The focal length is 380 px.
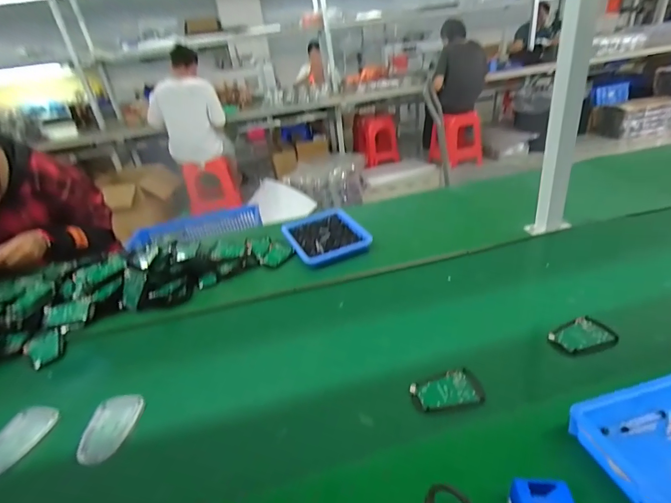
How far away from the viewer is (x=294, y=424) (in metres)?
0.533

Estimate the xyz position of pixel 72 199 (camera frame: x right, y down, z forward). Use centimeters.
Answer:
(-81.8, -16.2, 121.3)

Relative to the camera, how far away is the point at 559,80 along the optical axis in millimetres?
724

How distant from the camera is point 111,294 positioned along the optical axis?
0.821 meters

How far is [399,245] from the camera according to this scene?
3.074ft

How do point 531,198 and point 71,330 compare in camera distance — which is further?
point 531,198

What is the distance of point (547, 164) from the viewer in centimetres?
80.7

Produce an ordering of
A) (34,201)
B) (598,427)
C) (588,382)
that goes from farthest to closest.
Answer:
1. (34,201)
2. (588,382)
3. (598,427)

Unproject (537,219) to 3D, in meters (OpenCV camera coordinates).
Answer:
(0.486, -0.075, 0.877)

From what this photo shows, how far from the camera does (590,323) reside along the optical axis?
596mm

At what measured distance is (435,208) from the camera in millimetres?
972

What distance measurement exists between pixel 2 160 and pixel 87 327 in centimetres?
81.3

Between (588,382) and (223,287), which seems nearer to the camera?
(588,382)

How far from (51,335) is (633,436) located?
3.210 ft

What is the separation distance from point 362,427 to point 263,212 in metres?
2.321

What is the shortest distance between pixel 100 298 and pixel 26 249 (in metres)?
0.398

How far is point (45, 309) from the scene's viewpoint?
2.666 feet

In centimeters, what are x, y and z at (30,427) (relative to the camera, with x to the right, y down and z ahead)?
(-46.1, 26.7, 58.7)

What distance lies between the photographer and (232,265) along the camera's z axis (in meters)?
0.896

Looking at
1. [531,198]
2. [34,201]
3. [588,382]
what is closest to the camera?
[588,382]

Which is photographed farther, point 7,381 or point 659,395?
point 7,381

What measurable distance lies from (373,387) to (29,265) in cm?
100.4

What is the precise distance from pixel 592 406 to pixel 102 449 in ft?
2.114
